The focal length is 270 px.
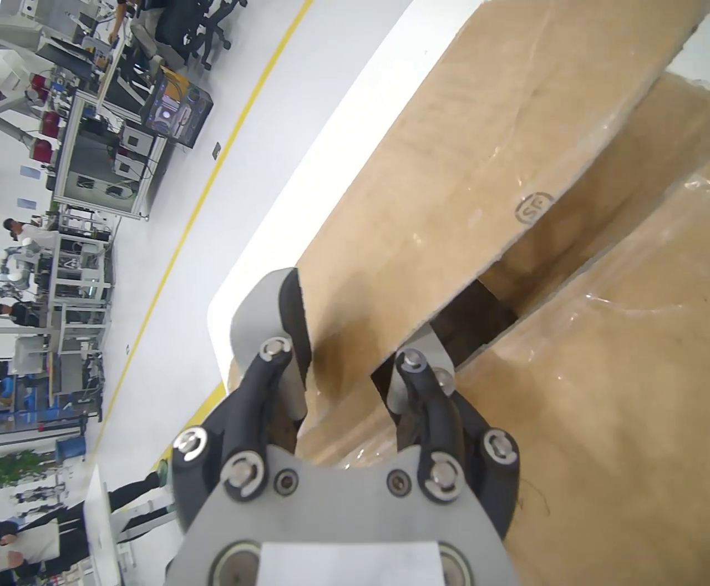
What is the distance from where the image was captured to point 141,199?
115.39 inches

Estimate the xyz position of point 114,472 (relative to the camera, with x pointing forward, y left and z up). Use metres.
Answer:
(3.426, 3.238, -2.459)

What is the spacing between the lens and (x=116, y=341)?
12.053 ft

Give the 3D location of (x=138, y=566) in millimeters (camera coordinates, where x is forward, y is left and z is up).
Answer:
(2636, 2350, -3065)

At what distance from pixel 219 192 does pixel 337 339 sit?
2.25 m

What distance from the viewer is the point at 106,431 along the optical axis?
3.80 metres

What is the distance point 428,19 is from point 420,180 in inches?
15.12

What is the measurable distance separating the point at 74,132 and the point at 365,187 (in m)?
3.63

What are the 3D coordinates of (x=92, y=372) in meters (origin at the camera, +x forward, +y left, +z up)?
(4.074, 4.126, -1.231)

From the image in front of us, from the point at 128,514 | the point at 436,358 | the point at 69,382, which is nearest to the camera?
the point at 436,358

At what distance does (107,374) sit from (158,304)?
2.50m

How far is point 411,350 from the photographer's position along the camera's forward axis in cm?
9.3

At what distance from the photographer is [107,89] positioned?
2.10m

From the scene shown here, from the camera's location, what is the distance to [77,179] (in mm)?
2550

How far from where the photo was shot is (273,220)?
1.621 feet

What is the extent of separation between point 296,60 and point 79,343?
523.6 cm

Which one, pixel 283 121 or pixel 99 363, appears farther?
pixel 99 363

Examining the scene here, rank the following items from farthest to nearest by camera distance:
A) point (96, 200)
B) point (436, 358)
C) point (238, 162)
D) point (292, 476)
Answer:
point (96, 200) → point (238, 162) → point (436, 358) → point (292, 476)

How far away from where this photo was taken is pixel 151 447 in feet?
8.29

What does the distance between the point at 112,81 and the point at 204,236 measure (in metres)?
1.66

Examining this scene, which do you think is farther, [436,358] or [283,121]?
[283,121]

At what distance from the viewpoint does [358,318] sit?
0.397 ft

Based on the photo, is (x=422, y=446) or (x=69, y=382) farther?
(x=69, y=382)
